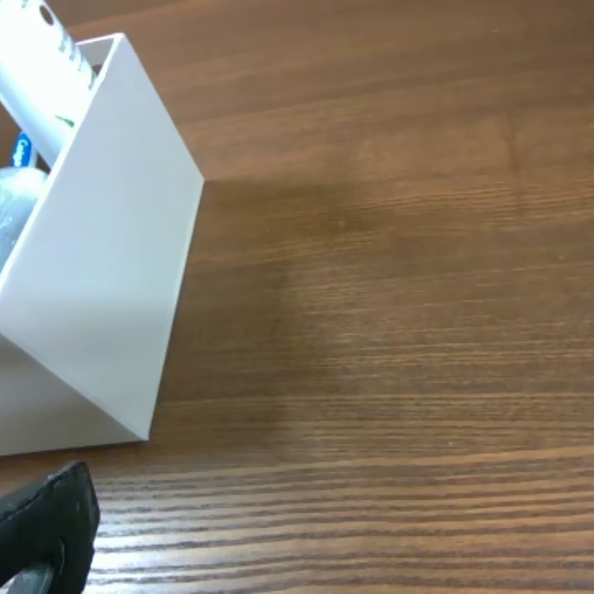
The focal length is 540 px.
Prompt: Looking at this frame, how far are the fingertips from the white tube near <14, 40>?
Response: approx 23.9 cm

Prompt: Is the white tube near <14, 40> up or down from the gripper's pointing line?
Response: up

